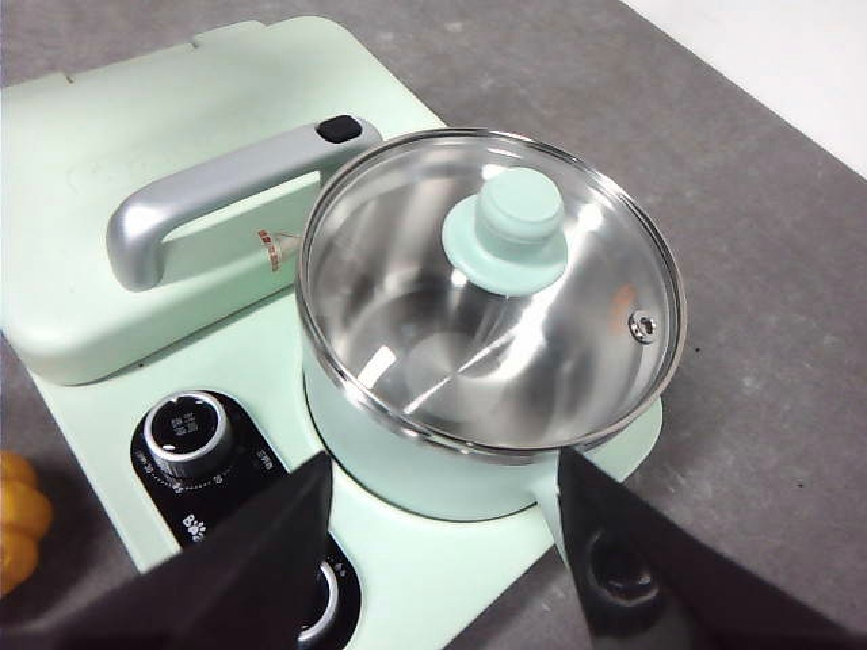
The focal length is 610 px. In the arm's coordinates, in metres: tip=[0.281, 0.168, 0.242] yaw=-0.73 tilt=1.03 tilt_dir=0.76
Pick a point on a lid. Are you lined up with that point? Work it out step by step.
Lid: pixel (492, 294)
Going straight down, the gripper lands at: (387, 634)
Error right in the image: about 0.028 m
Error up in the image: about 0.104 m
Image right, in the arm's axes = (cos(yaw), sin(yaw)) = (cos(-0.73), sin(-0.73)) = (0.745, -0.667)
Image up, in the arm's axes = (-sin(yaw), cos(yaw)) = (0.667, 0.745)
Move = error right * image right + error up * image up = 0.028 * (0.745, -0.667) + 0.104 * (0.667, 0.745) = (0.090, 0.059) m
New position = tip + move = (0.281, 0.168) + (0.090, 0.059) = (0.371, 0.227) m
Length of the move = sqrt(0.090^2 + 0.059^2) = 0.108 m
Lined up (within 0.02 m)? 0.108 >= 0.02, so no
